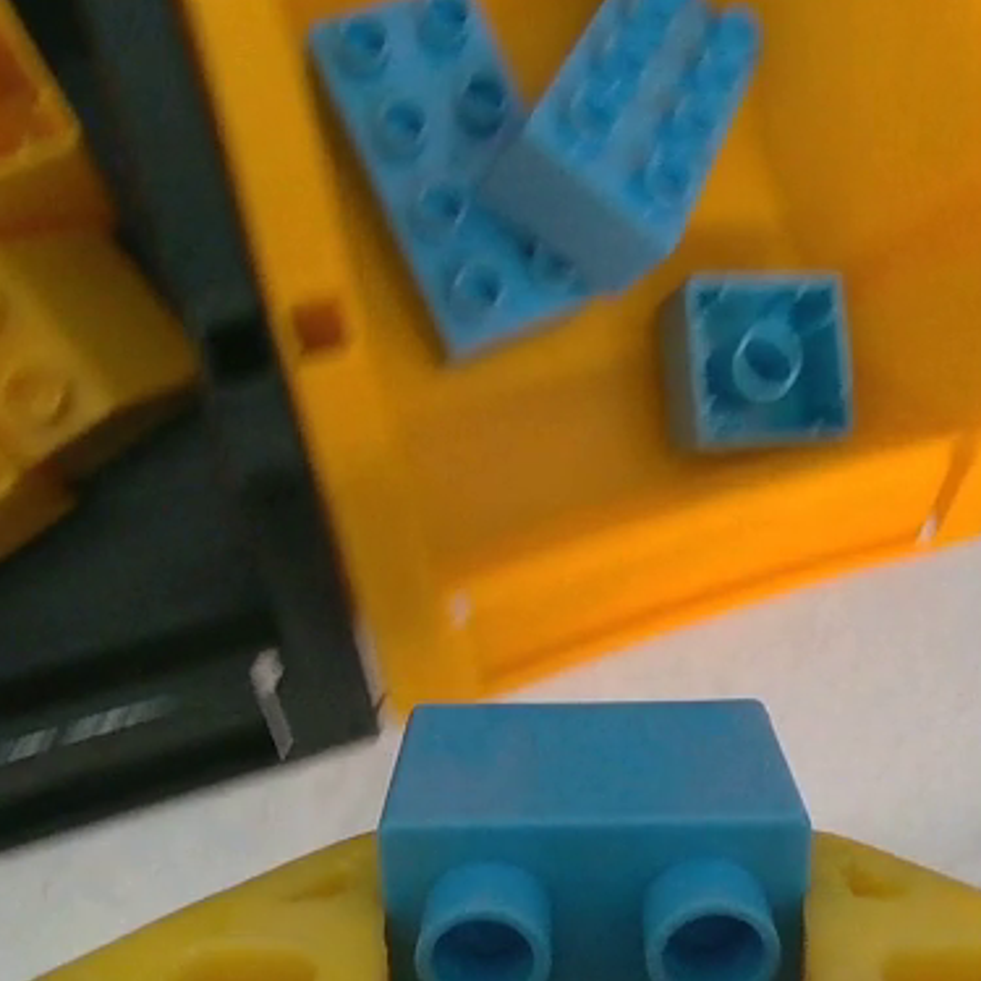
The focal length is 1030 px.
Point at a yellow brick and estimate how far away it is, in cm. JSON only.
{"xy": [53, 333], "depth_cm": 15.9}
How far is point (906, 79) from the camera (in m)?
0.173
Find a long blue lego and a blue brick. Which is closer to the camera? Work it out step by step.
Long blue lego: at (605, 171), depth ≈ 16.8 cm
Blue brick: at (592, 864), depth ≈ 7.2 cm
Comparison: 7.2 < 16.8
Answer: blue brick
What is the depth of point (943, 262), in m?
0.177
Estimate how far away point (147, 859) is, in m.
0.187
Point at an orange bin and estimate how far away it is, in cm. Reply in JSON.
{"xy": [882, 48], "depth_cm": 17.6}
